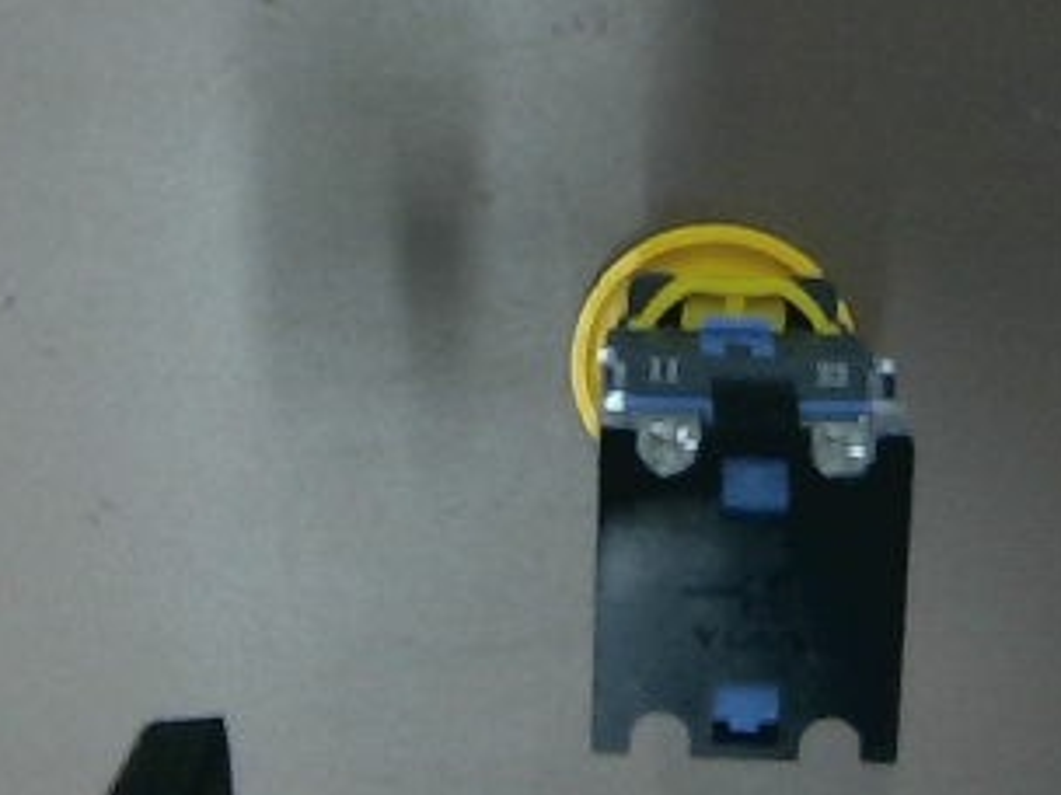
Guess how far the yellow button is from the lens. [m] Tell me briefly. About 0.151 m from the camera.
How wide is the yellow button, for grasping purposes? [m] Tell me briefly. The yellow button: about 0.029 m.
